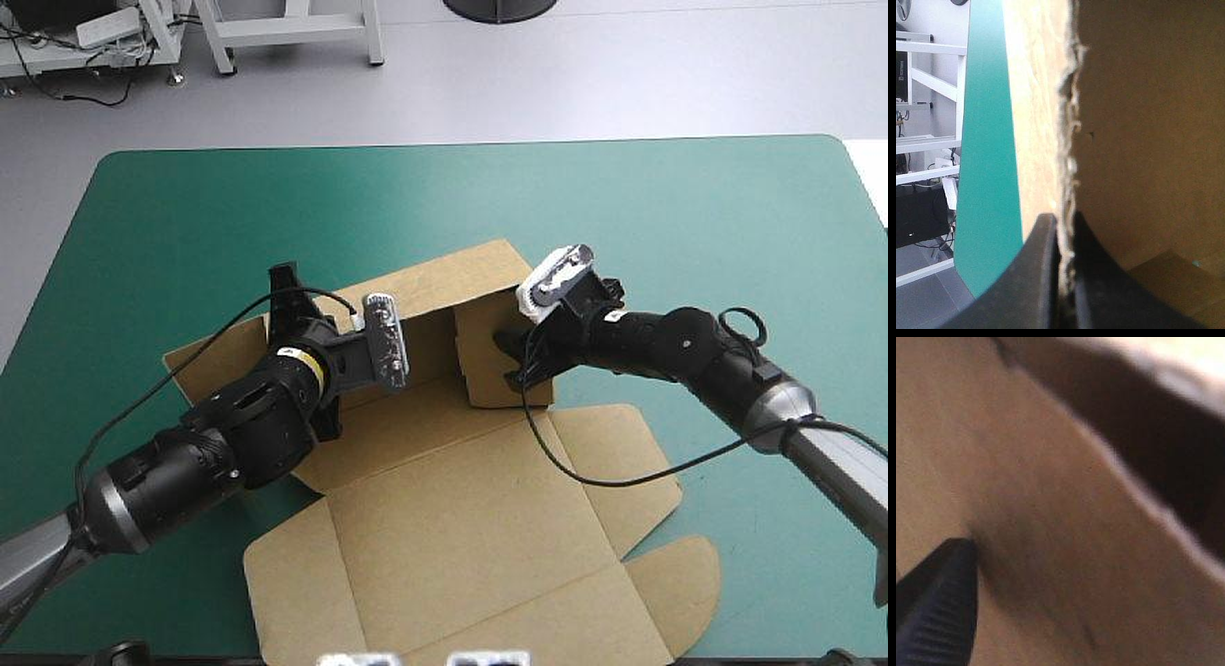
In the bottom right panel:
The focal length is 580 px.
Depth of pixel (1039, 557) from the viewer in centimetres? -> about 10.8 cm
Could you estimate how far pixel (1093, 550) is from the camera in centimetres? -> about 9.1 cm
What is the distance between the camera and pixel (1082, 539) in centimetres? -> about 9.2 cm
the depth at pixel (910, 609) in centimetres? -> about 9.3 cm
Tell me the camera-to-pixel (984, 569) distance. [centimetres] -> about 13.4 cm
